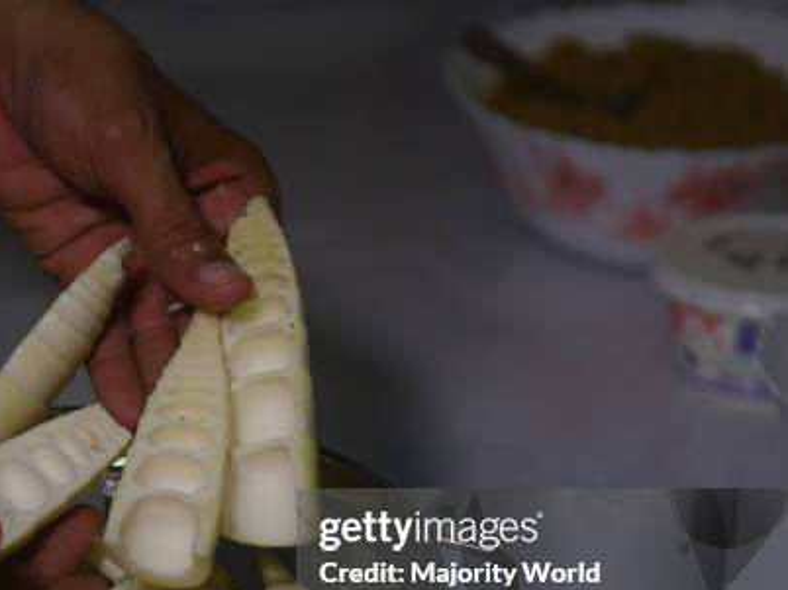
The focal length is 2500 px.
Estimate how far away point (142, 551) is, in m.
0.906
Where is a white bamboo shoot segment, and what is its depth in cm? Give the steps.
Pixel: (269, 391)
Opposite edges: (261, 198), (269, 543)
Size in the image = √((269 − 261)² + (543 − 198)²) = 345 px
Actual size ≈ 13.0 cm
Distance = focal length × actual size / size in the image = 2500 × 13.0 / 345 = 94.2 cm
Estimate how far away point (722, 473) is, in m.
1.196
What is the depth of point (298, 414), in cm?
92.8
